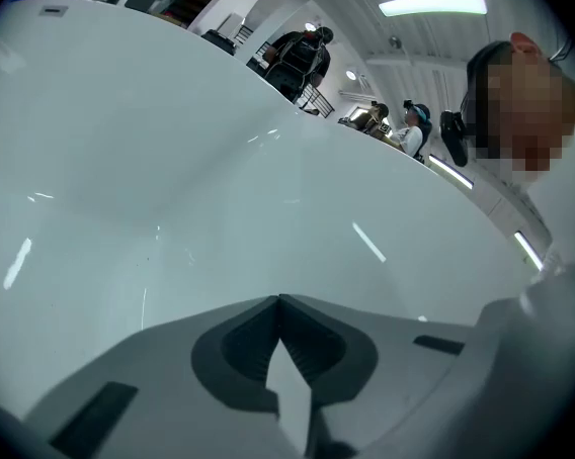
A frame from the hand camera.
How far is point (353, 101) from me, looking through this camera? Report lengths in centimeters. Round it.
Maybe 637 centimeters.
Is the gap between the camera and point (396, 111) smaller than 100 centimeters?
no
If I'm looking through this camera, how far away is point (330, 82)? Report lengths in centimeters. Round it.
Around 601 centimeters.
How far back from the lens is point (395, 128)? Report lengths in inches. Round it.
That's 115 inches.
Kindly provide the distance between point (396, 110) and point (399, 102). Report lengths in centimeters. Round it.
Approximately 28 centimeters.
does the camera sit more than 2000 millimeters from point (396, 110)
yes
